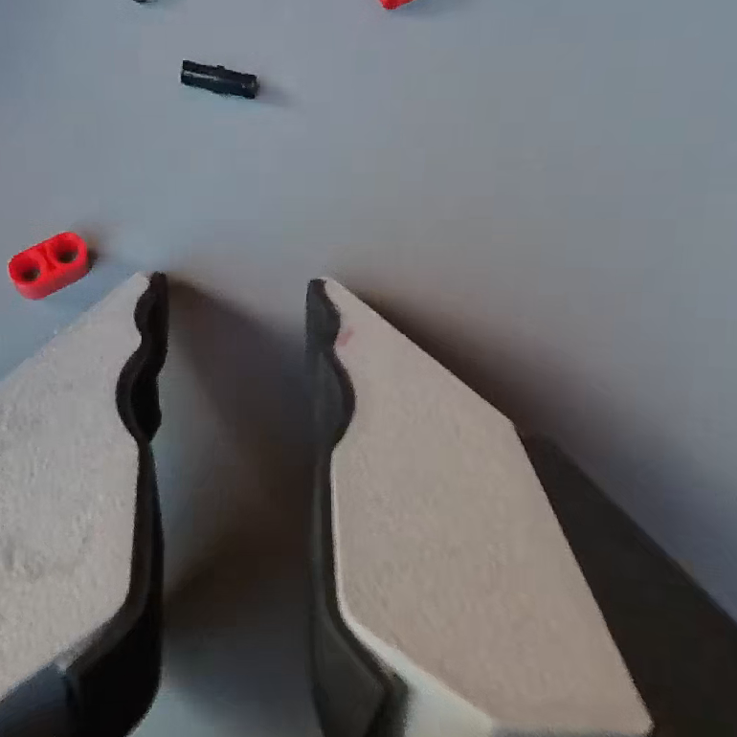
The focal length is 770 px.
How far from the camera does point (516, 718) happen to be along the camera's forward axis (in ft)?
0.22

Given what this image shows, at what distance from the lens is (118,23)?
161 millimetres

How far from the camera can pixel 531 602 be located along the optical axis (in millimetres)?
78

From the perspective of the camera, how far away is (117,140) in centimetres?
15.4

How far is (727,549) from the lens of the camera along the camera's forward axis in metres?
0.17

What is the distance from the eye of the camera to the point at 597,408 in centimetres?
16.8

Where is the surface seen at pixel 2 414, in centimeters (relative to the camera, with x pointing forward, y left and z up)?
(9.0, 4.7, -0.6)

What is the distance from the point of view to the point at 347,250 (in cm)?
16.2

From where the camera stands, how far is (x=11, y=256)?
5.34 inches

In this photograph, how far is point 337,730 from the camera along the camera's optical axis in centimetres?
7.8

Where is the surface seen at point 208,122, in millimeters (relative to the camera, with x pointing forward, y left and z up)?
(161, 36, 53)
